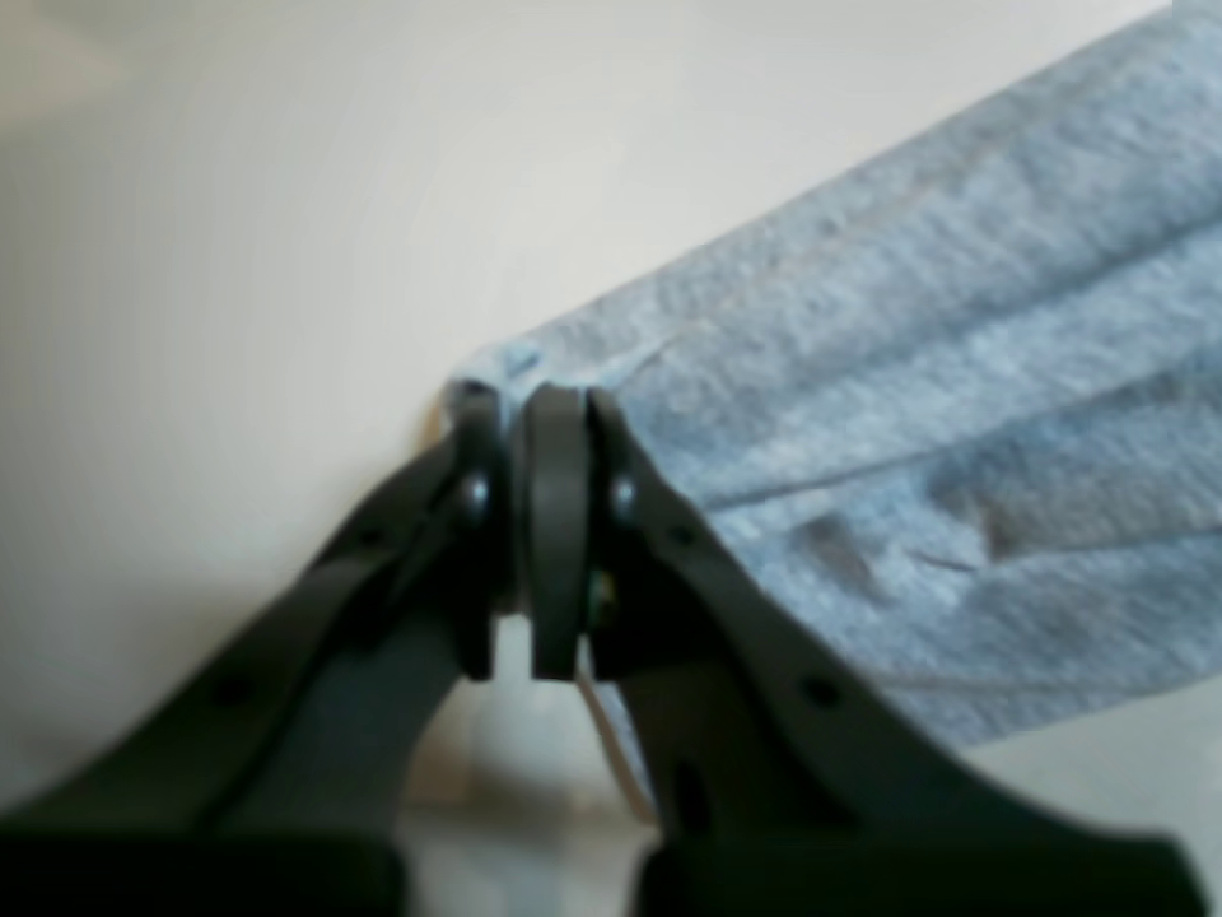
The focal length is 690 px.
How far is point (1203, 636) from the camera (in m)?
0.14
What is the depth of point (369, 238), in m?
0.23
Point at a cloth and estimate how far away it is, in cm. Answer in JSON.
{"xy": [970, 383], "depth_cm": 14.4}
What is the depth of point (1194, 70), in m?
0.13
